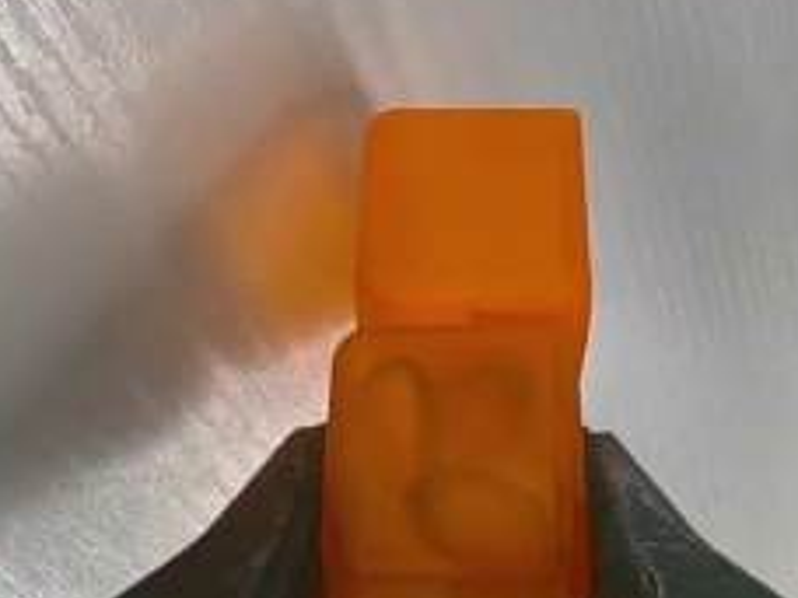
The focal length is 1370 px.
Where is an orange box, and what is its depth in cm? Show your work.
Location: (470, 393)
Opposite edges: (330, 417), (579, 417)
Apparent size = 579 - 330 = 249 px
True size ≈ 2.3 cm
Depth = focal length * true size / apparent size = 1370 * 2.3 / 249 = 12.7 cm
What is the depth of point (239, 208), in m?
0.147
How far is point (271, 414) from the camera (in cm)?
16.2
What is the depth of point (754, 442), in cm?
28.9
